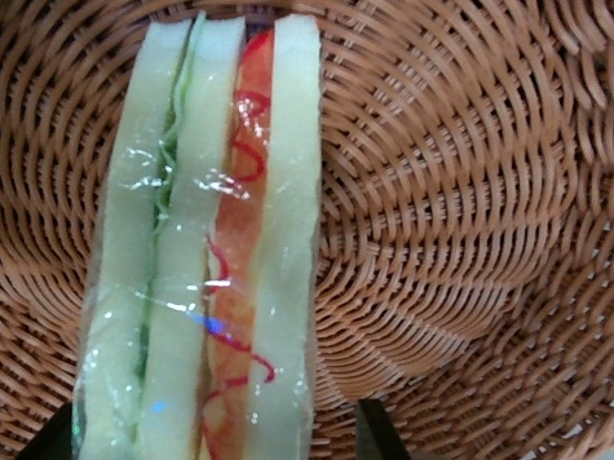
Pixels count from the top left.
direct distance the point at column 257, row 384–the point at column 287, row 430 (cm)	1.3
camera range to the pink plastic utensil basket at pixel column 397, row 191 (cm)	Can't see any pink plastic utensil basket
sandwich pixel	column 199, row 326
